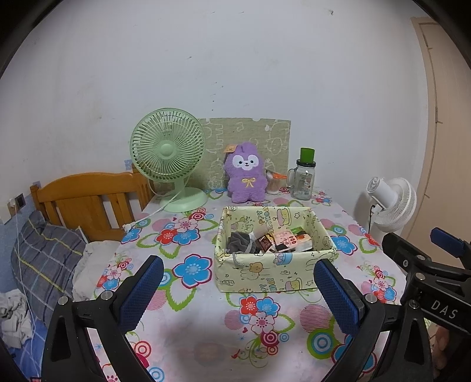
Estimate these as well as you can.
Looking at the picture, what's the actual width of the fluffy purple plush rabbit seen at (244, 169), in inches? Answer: I'd put it at 5.0 inches.
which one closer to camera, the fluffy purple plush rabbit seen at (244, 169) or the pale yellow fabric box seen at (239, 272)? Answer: The pale yellow fabric box is closest.
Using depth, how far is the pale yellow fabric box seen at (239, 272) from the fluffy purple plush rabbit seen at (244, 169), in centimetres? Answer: Around 40.8 centimetres.
